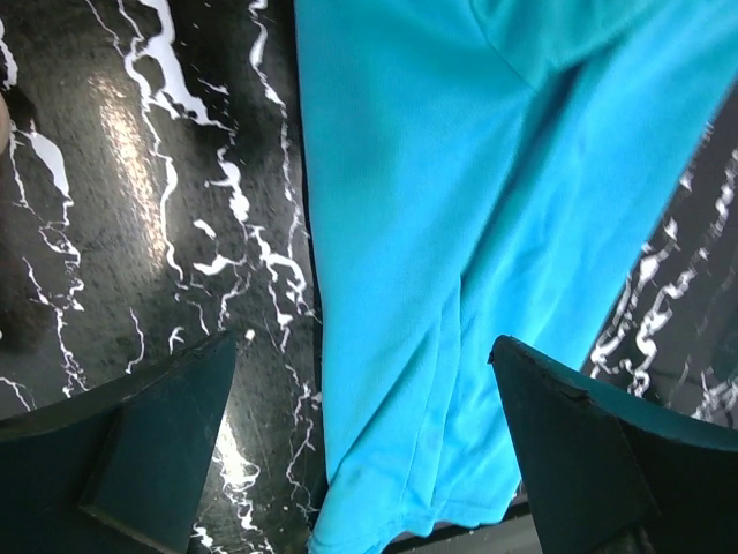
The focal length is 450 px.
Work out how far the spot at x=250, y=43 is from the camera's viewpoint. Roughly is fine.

~7 inches

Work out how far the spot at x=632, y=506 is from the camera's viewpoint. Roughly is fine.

~3 inches

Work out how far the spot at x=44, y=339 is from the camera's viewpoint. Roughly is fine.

~9 inches

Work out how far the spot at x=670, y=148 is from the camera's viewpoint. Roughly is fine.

~10 inches

